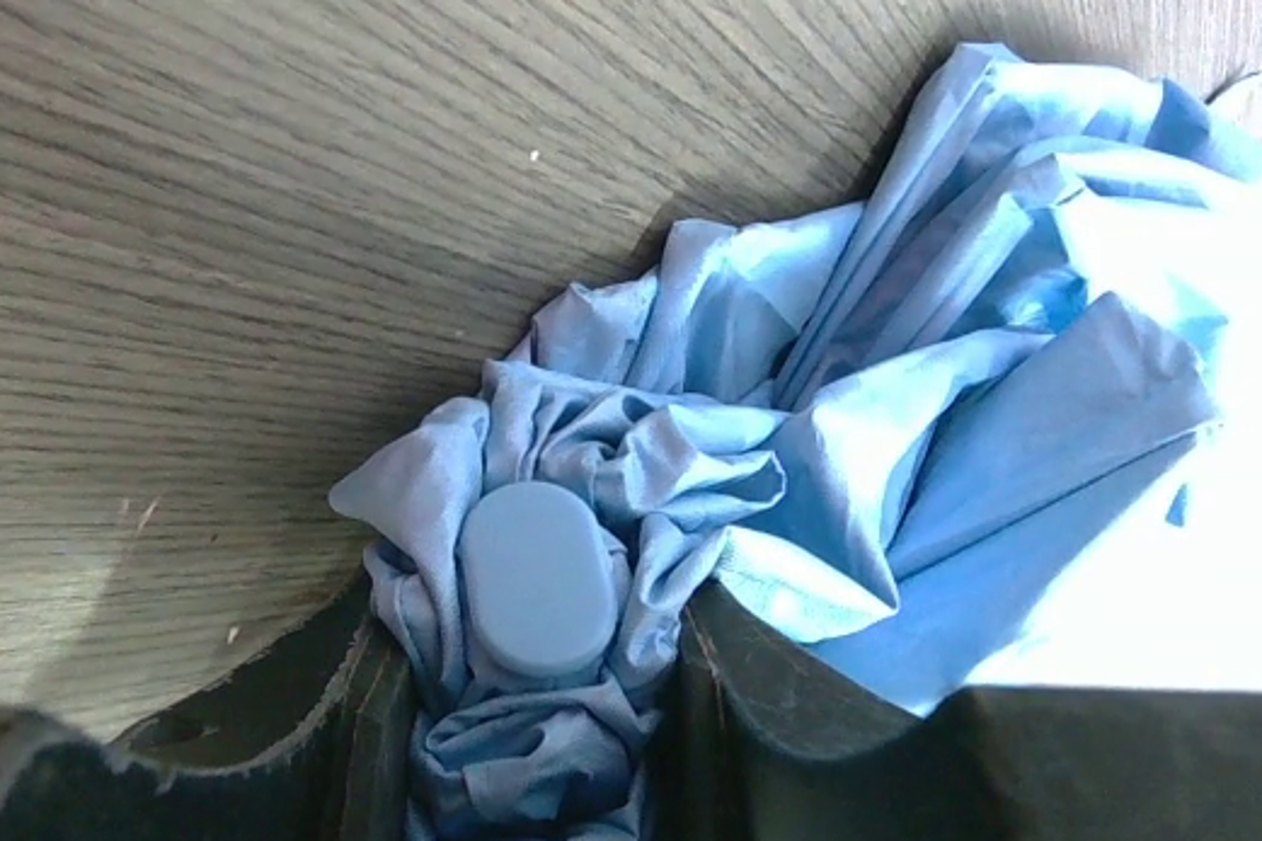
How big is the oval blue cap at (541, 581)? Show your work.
True size ≈ 2.2 cm
Endpoints: (541, 483), (541, 677)
Size in pixels = 677 − 483 = 194 px
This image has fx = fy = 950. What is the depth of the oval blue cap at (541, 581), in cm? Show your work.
Depth = focal length × true size / size in pixels = 950 × 2.2 / 194 = 10.8 cm
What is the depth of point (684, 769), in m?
0.097
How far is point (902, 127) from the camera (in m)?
0.183
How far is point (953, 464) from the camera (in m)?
0.157
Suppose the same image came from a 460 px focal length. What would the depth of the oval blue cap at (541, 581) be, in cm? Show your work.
Depth = focal length × true size / size in pixels = 460 × 2.2 / 194 = 5.2 cm
